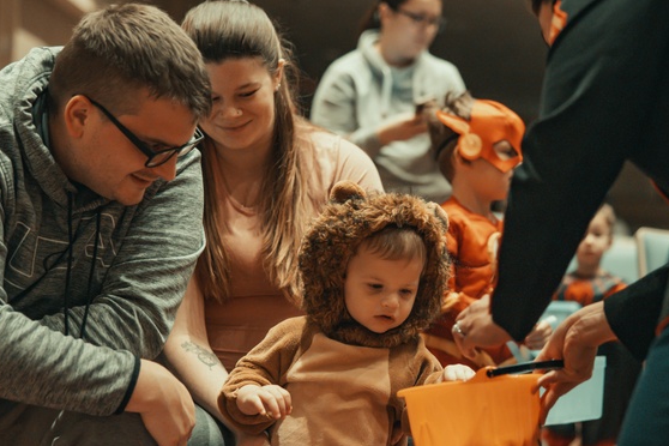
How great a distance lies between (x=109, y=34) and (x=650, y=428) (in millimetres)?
941

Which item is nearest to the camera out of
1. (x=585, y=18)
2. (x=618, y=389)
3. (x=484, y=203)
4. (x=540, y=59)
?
(x=585, y=18)

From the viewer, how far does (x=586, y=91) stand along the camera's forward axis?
1258 millimetres

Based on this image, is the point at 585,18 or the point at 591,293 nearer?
the point at 585,18

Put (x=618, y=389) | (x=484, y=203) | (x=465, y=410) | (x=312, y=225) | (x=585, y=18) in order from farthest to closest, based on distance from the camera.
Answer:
(x=618, y=389), (x=484, y=203), (x=312, y=225), (x=465, y=410), (x=585, y=18)

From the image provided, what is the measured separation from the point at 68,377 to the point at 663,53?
886 millimetres

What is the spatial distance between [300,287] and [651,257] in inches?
79.3

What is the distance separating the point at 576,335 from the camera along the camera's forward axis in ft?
4.79

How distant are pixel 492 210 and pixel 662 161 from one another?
5.17 feet

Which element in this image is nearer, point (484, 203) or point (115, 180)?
point (115, 180)

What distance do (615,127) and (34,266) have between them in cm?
93

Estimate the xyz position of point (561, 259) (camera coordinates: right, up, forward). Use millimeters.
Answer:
(262, -42, 1334)

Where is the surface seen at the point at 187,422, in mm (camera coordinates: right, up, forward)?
(-214, -290, 1693)

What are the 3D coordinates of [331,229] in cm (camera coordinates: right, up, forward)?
(0, -1, 183)

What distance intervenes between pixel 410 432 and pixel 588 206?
0.59m

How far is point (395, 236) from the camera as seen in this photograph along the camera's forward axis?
71.9 inches

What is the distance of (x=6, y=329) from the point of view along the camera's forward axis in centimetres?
159

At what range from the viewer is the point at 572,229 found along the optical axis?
1.32 m

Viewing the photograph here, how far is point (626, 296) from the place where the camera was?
4.53 ft

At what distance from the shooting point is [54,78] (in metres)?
1.75

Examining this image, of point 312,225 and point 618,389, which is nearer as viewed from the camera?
point 312,225

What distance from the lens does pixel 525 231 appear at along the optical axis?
4.34 feet

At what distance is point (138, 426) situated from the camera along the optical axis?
1.67 m
